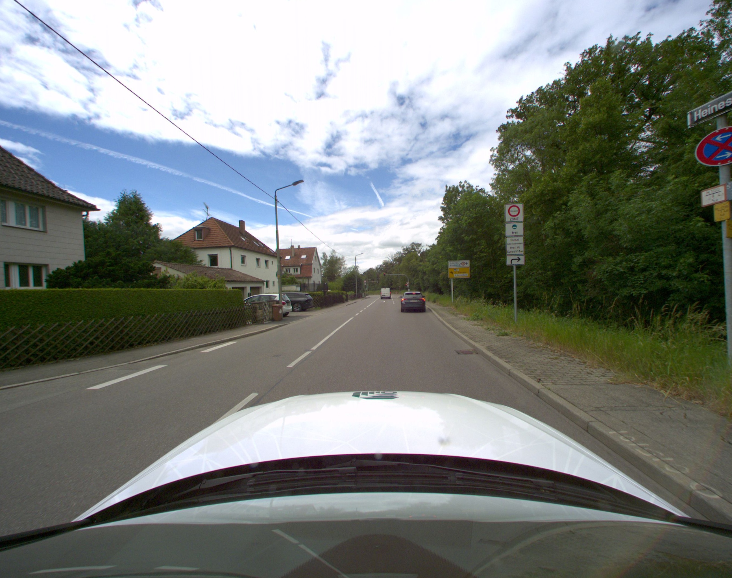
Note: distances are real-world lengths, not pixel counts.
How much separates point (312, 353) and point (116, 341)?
5.65m

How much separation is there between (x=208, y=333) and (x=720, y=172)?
45.7ft

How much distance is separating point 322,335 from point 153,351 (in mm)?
5012

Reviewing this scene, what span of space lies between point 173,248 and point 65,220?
32.8ft

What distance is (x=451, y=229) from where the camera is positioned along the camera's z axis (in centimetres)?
2429

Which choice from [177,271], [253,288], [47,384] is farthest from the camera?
[253,288]

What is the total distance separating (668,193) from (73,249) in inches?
993

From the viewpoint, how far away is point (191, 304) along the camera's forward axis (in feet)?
34.7

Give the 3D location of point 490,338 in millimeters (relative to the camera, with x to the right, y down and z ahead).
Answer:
(3538, 1499, 8105)

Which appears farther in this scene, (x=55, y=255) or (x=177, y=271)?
(x=177, y=271)

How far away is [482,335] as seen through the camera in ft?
28.7

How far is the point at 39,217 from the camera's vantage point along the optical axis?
1339 cm

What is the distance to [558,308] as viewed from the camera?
53.0ft

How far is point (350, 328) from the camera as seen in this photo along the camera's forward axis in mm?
11908

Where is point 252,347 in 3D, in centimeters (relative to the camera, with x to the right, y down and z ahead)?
(-365, 181, 841)

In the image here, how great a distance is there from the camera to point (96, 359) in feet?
23.6

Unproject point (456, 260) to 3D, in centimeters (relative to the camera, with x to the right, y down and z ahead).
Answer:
(800, -252, 2554)

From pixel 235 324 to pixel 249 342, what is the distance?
10.9ft

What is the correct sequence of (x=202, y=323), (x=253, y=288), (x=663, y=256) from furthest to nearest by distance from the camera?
1. (x=253, y=288)
2. (x=202, y=323)
3. (x=663, y=256)

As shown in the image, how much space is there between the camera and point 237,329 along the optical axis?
12.7m

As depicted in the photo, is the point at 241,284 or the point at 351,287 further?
the point at 351,287

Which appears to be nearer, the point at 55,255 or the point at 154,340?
the point at 154,340

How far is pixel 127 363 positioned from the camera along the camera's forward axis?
22.2ft
